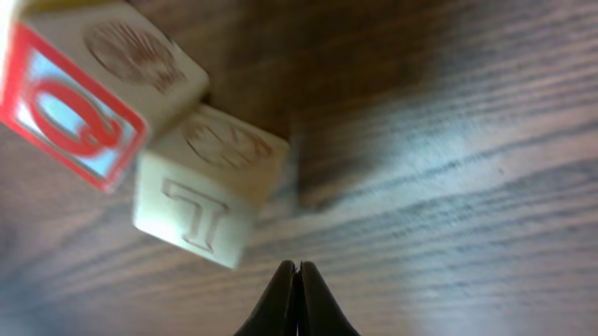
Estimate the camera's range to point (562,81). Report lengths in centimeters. about 7.1 centimeters
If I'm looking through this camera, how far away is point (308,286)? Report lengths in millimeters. about 74 millimeters
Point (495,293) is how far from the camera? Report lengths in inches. about 4.5 inches
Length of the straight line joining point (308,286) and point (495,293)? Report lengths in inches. about 3.4 inches
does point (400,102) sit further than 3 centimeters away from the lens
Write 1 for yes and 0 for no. 1
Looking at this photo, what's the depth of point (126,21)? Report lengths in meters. about 0.077 meters
